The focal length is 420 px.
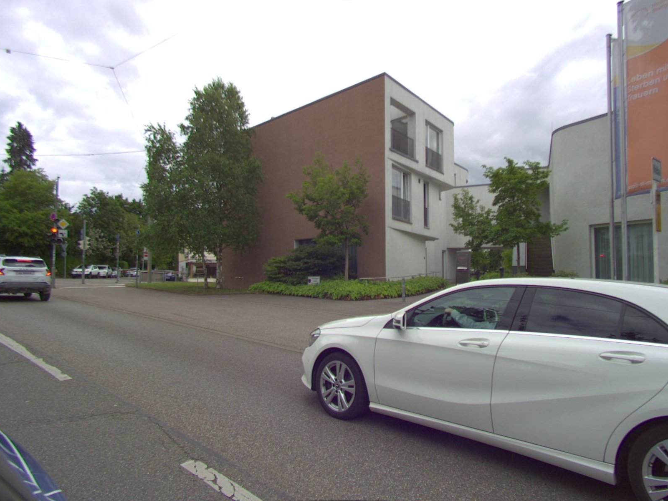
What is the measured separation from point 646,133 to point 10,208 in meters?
54.4

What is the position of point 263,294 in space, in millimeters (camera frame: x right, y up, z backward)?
(-3384, -2037, -20195)

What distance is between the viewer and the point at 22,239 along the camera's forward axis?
4391cm

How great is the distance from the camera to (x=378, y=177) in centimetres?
1930

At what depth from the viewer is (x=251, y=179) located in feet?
72.9

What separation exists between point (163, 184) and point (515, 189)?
1746 centimetres

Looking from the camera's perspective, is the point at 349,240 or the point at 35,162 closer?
the point at 349,240

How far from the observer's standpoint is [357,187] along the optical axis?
18359 mm

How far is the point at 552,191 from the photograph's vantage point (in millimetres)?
20160

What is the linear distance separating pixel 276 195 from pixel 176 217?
6536mm

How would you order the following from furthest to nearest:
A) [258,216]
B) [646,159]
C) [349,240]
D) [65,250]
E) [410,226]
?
[65,250] > [258,216] > [410,226] > [349,240] > [646,159]

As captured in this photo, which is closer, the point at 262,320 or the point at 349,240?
the point at 262,320

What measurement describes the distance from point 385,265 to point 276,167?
32.4ft

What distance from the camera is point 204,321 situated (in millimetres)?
11681

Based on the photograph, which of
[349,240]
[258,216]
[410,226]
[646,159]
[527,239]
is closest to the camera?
[646,159]

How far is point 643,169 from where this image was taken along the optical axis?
788 cm

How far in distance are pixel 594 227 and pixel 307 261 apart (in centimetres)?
1217

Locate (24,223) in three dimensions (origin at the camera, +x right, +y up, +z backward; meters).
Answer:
(-32.00, 2.70, -44.30)

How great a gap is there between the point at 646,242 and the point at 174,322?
16515 millimetres

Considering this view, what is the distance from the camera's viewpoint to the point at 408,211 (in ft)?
70.0

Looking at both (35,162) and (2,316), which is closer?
(2,316)

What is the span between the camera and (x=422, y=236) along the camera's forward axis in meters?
22.4

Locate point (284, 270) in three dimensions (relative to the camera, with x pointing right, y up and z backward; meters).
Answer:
(-2.50, -1.00, -21.17)
